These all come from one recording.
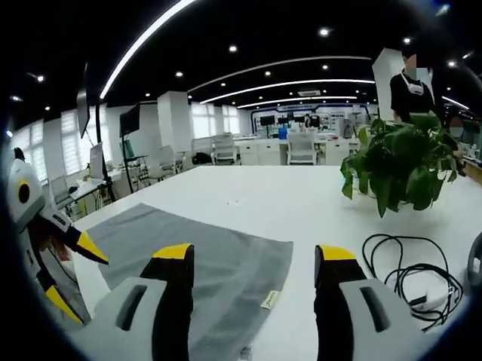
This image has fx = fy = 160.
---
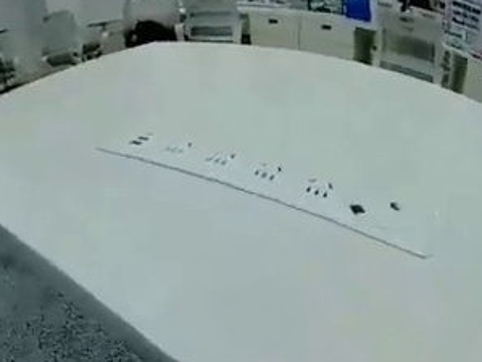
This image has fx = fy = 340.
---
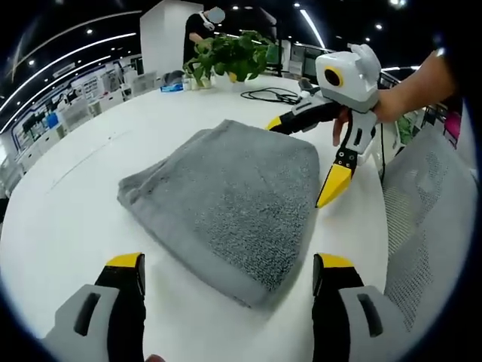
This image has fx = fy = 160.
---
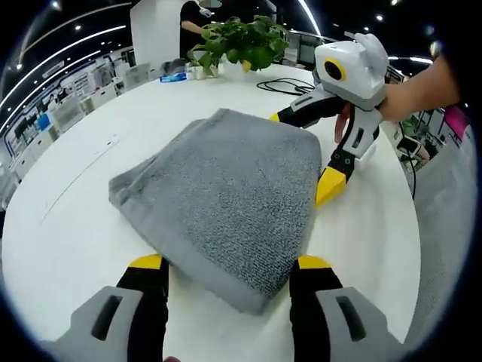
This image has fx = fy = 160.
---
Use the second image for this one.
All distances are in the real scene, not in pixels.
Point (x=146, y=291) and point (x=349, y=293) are 0.4 feet apart.
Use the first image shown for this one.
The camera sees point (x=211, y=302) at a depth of 0.7 feet.
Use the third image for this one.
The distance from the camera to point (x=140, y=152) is 0.8 feet.
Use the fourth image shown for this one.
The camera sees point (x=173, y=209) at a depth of 0.4 feet.
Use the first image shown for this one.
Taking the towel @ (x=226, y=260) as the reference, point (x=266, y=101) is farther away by 18.0 feet.
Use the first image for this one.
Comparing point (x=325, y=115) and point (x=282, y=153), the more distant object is point (x=325, y=115).
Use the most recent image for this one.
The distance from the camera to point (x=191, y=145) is 0.5 feet.
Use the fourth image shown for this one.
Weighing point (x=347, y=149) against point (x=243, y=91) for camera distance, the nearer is point (x=347, y=149).
